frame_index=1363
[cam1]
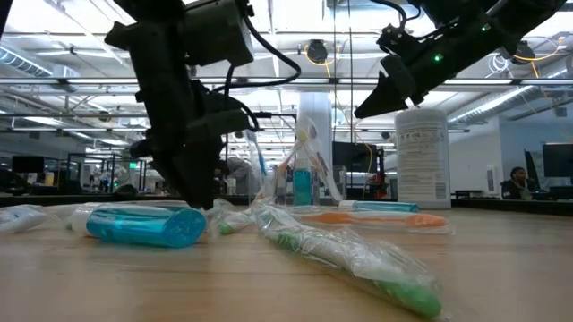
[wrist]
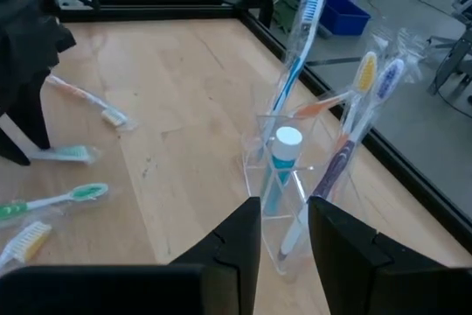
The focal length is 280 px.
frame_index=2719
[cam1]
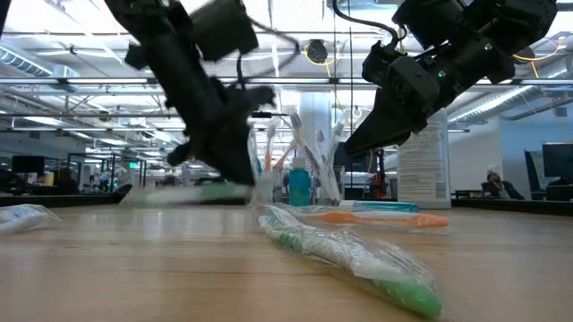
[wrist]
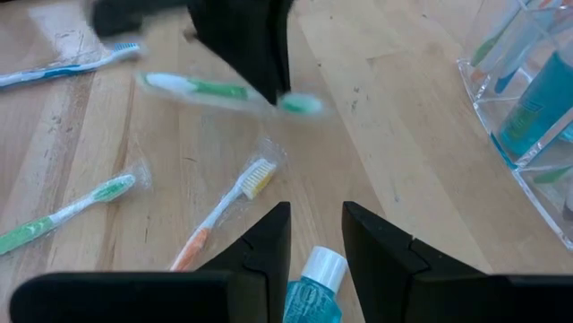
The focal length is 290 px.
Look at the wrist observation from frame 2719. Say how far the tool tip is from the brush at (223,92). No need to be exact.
20 centimetres
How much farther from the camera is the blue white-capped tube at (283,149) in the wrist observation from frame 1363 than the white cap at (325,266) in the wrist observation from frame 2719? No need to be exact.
7 centimetres
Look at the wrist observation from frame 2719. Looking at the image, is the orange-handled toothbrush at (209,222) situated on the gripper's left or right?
left
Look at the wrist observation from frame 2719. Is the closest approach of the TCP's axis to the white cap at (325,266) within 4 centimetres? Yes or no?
no
